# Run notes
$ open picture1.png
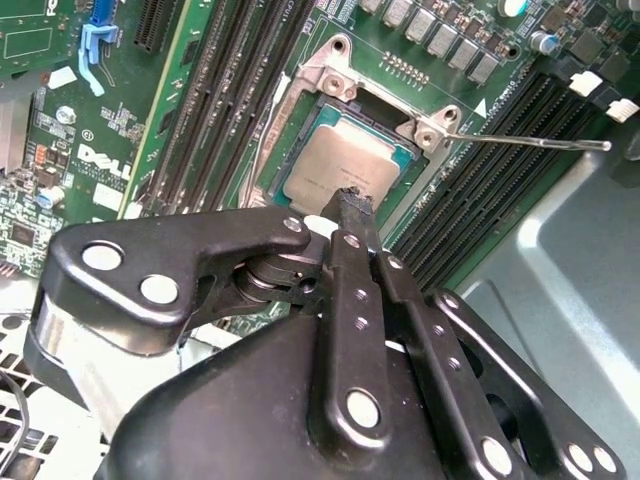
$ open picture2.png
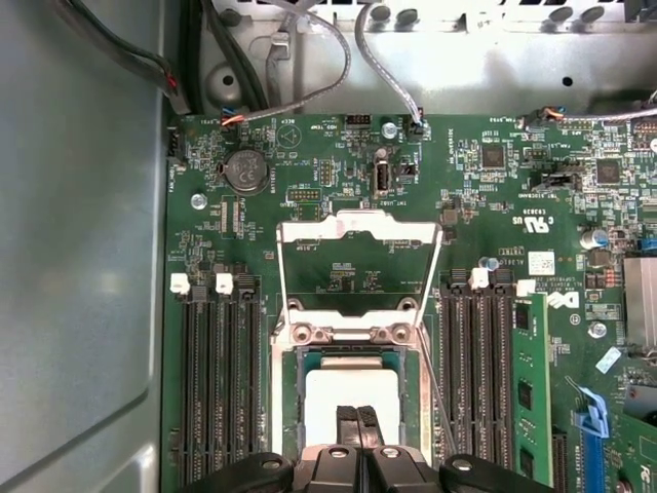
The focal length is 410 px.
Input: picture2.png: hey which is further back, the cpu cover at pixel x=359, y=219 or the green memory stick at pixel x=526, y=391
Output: the green memory stick
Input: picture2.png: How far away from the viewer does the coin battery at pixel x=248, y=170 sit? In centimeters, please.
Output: 19.5cm
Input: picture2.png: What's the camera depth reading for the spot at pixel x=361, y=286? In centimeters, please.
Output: 19.8cm
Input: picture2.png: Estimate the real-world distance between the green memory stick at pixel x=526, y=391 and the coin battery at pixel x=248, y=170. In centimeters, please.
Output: 16.2cm
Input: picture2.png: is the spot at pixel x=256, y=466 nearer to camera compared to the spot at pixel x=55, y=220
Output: yep
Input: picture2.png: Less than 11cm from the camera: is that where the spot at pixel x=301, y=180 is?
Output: nope
